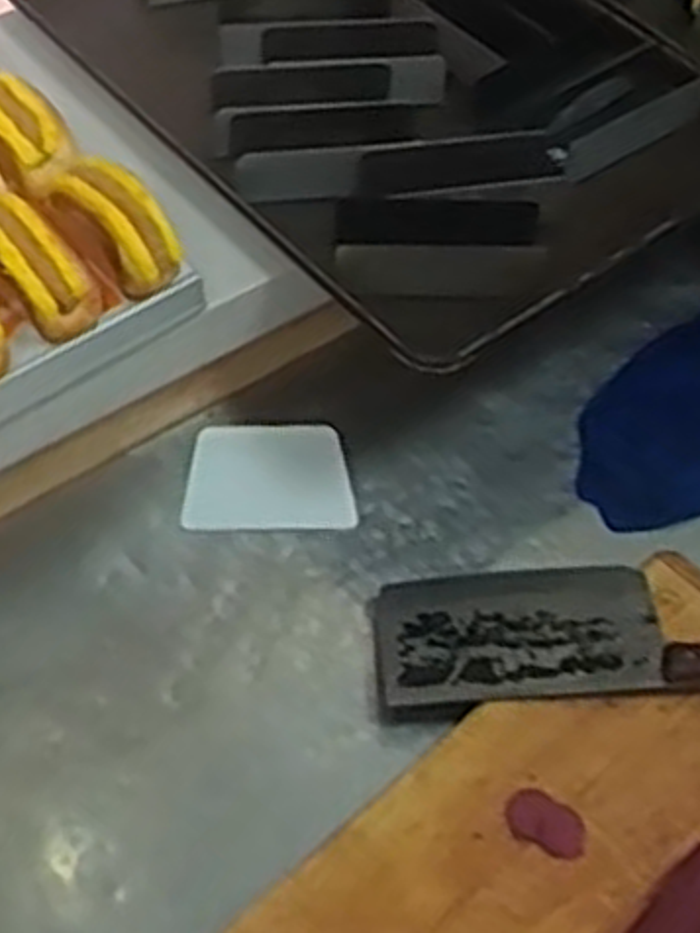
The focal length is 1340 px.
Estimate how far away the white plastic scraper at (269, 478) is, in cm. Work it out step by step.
Endpoints: (184, 490), (354, 491)
Real size ≈ 13.2 cm
Apparent size = √((354 - 184)² + (491 - 490)²) = 170 px
Depth = focal length · real size / apparent size = 1340 · 13.2 / 170 = 104.0 cm
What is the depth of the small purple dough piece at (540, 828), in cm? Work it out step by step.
Endpoints: (505, 804), (586, 845)
Real size ≈ 5.6 cm
Apparent size = √((586 - 505)² + (845 - 804)²) = 91 px
Depth = focal length · real size / apparent size = 1340 · 5.6 / 91 = 82.5 cm
